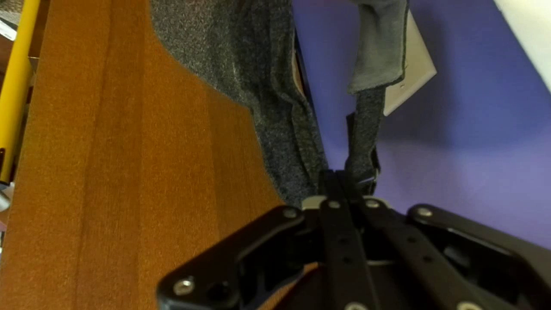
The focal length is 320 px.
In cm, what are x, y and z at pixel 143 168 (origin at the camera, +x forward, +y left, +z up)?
(39.9, 17.0, -1.5)

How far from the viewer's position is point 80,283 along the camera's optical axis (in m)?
0.324

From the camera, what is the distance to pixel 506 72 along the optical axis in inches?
10.51

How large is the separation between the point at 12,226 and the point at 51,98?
0.532ft

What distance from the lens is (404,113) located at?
1.224 ft

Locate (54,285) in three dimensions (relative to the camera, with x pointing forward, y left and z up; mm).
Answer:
(315, 223, -129)

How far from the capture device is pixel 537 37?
23.0cm

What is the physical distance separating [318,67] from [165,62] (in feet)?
0.861

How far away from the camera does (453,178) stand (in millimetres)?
316

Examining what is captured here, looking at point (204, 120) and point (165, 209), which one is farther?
point (204, 120)

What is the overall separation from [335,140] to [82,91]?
36.9 cm

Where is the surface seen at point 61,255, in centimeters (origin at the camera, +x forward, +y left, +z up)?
(32.8, 22.3, -10.3)

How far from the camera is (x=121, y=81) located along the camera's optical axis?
44.1 centimetres

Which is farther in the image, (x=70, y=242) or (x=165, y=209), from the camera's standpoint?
(x=165, y=209)

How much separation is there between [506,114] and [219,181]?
326 millimetres

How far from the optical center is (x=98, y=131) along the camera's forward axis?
0.398m

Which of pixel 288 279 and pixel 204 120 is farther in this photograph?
pixel 204 120

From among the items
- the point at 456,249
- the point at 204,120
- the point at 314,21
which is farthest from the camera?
the point at 314,21

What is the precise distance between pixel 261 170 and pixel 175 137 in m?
0.130

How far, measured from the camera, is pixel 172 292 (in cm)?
8.2

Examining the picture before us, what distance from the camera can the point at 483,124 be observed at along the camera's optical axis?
287 millimetres

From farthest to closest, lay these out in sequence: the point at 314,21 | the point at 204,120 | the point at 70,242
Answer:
the point at 314,21
the point at 204,120
the point at 70,242

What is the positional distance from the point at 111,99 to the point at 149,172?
0.117 metres
